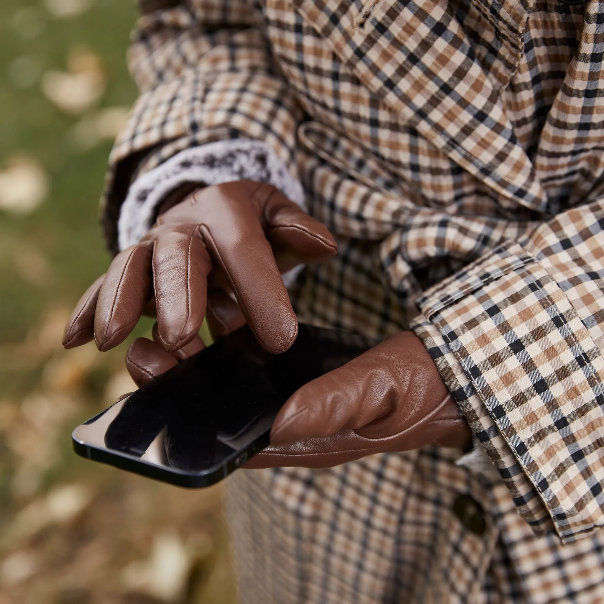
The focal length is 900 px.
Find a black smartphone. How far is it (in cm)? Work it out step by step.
Position in the image: (212, 406)
Endpoints: (84, 456), (376, 341)
Size in pixels = √((376 − 84)² + (456 − 341)²) = 314 px
Actual size ≈ 12.7 cm
Depth = focal length × actual size / size in pixels = 900 × 12.7 / 314 = 36.4 cm
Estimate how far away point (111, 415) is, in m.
0.361
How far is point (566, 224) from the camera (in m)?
0.394
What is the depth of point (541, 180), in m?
0.415
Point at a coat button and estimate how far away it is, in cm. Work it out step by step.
Position in the image: (470, 514)
Endpoints: (458, 496), (483, 533)
Size in pixels = √((483 − 458)² + (533 − 496)²) = 45 px
Actual size ≈ 2.2 cm
Depth = focal length × actual size / size in pixels = 900 × 2.2 / 45 = 44.0 cm
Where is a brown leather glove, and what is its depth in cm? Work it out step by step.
Position in the image: (348, 404)
Endpoints: (133, 377), (459, 413)
Size in pixels = √((459 − 133)² + (413 − 377)²) = 328 px
Actual size ≈ 13.5 cm
Depth = focal length × actual size / size in pixels = 900 × 13.5 / 328 = 37.0 cm
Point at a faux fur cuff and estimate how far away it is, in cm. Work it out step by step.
Position in the image: (203, 173)
Endpoints: (121, 206), (277, 157)
Size in pixels = √((277 − 121)² + (206 − 157)²) = 164 px
Actual size ≈ 8.0 cm
Depth = focal length × actual size / size in pixels = 900 × 8.0 / 164 = 43.9 cm
